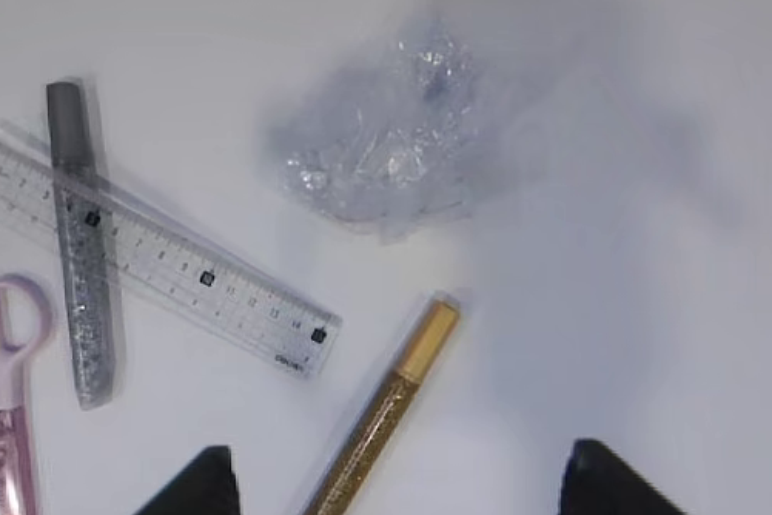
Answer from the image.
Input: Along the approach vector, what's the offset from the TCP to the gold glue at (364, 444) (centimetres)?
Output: 14.9 cm from the fingertips.
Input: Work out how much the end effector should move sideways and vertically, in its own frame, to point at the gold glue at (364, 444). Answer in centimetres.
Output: Move 1.0 cm left and 9.9 cm down.
